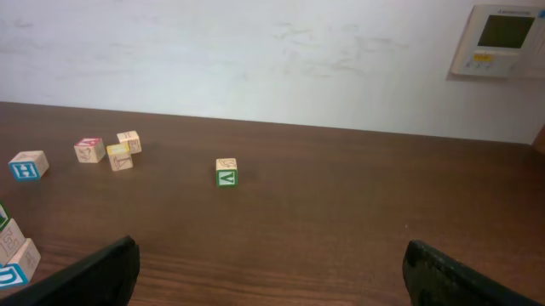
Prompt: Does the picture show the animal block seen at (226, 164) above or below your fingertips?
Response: above

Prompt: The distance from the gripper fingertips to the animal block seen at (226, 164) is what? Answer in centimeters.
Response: 31.6 centimeters

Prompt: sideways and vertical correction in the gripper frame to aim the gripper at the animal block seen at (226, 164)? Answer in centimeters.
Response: left 6.6 centimeters, down 11.2 centimeters

